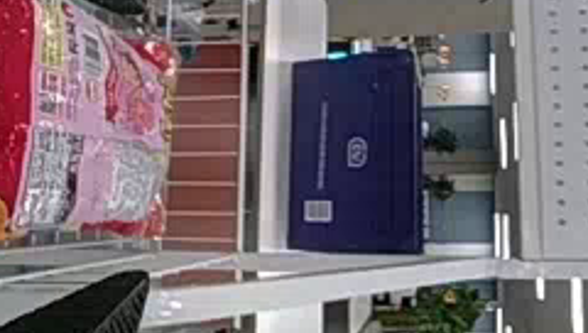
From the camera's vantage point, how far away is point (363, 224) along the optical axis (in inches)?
51.42

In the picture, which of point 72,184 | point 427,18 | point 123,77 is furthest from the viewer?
point 427,18

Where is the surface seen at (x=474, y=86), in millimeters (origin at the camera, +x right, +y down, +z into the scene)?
(2642, -1168, 7505)

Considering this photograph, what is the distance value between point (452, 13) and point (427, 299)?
7361mm

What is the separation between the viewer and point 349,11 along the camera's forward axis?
8.113 ft

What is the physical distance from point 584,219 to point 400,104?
3.006 ft

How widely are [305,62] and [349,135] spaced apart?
24.0cm

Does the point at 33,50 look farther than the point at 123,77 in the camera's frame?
No

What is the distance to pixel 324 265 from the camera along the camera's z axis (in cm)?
47.1

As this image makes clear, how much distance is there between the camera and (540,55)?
433 millimetres

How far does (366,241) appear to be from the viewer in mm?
1299

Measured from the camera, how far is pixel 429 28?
8.199ft

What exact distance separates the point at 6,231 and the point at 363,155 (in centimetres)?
108.6

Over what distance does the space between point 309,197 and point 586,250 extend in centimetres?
97.5

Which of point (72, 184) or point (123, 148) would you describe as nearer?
point (72, 184)

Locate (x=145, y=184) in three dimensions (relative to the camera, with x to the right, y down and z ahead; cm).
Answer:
(-10.9, 1.3, 41.4)

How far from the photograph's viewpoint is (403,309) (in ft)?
28.447

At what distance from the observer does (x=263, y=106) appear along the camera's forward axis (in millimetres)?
1243

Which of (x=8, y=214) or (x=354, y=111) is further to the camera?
(x=354, y=111)

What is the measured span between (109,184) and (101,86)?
0.065 meters

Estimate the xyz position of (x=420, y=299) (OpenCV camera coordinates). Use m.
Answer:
(2.154, 2.259, 8.946)

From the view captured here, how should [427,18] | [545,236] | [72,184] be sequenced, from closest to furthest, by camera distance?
[72,184] < [545,236] < [427,18]

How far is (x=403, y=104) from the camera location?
130.6 centimetres
